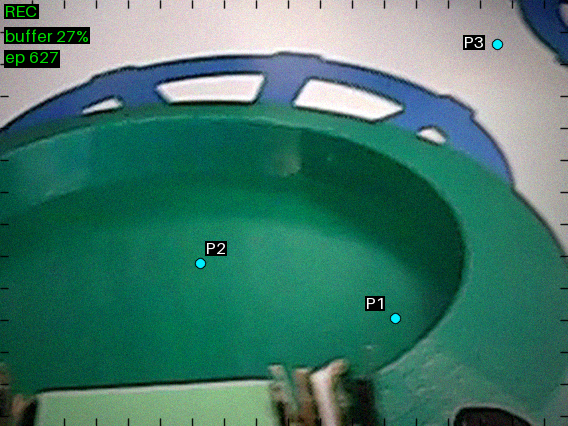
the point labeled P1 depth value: 0.185 m
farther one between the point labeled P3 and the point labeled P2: the point labeled P3
